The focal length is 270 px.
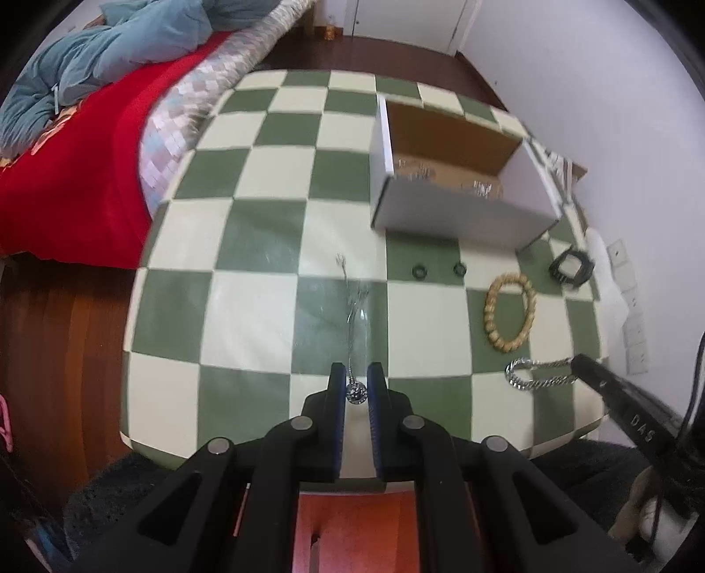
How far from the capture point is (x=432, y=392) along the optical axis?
0.208 metres

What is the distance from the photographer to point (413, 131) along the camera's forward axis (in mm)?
257

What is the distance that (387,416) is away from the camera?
0.078 meters

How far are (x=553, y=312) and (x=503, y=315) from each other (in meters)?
0.084

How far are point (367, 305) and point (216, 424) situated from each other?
15.9 cm

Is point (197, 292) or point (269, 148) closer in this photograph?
point (197, 292)

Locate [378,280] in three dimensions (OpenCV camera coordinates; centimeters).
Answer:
(2.0, -1.7, 23.3)

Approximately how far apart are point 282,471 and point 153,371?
20.2 cm

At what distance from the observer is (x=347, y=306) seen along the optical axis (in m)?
0.222

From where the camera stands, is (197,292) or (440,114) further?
(440,114)

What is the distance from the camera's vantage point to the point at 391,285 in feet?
0.765

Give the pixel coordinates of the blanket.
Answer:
(88, 146)

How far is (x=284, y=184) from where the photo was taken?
0.253m

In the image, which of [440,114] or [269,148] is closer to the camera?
[440,114]

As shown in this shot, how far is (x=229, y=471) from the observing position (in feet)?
0.174

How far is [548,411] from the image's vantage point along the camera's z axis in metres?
0.214

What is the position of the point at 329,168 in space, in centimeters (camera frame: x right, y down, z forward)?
(-2.7, -14.1, 26.8)

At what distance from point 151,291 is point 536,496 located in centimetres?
28.8

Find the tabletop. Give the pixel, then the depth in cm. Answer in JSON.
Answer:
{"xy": [247, 309], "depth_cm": 21.0}
